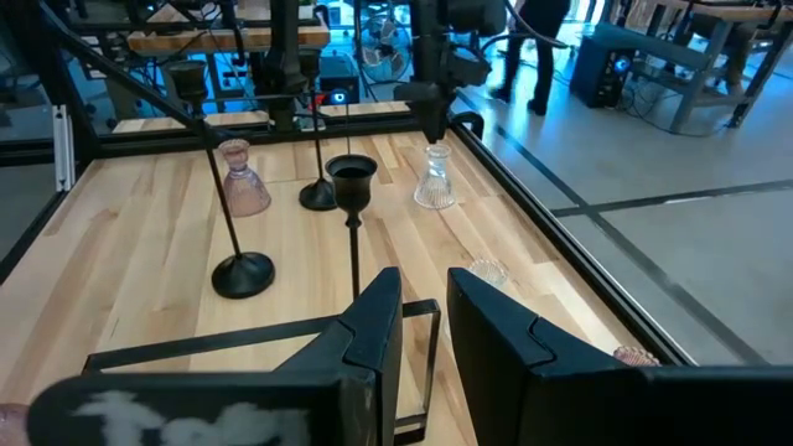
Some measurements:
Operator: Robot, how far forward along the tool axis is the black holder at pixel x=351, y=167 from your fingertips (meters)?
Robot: 0.17 m
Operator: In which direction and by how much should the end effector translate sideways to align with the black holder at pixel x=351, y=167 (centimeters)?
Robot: 4 cm left
